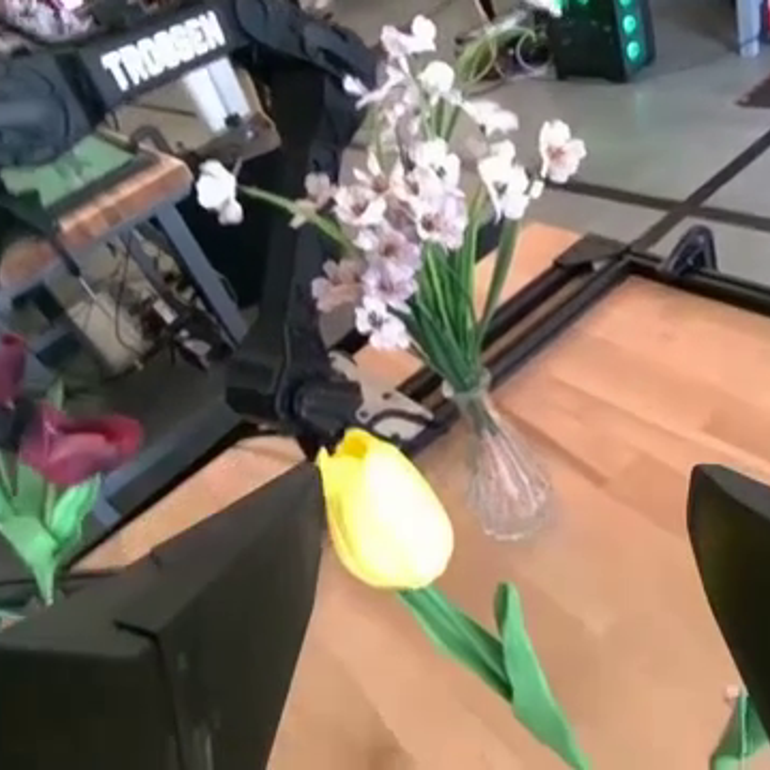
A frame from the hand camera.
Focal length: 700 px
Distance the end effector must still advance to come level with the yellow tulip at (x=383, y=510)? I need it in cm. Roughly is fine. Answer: 7 cm
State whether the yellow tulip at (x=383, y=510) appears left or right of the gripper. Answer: Left
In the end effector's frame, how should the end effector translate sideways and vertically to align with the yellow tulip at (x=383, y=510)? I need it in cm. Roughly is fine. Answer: Left by 3 cm, then down by 5 cm
